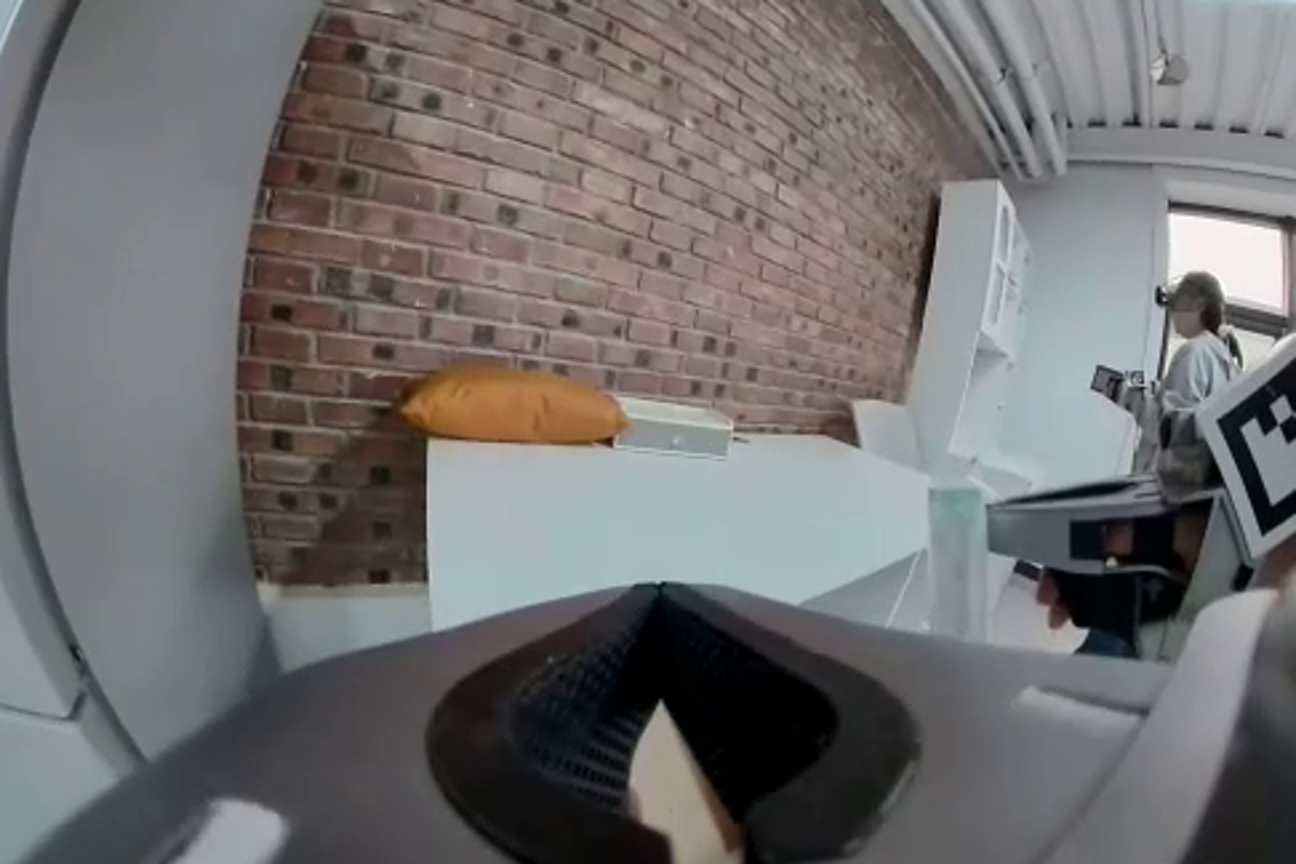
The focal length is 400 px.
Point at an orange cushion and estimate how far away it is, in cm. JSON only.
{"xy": [465, 404], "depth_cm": 59.1}
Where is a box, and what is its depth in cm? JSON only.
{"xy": [660, 428], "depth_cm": 78.5}
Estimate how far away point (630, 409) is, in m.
0.802
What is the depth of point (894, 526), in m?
0.653
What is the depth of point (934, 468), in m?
1.513
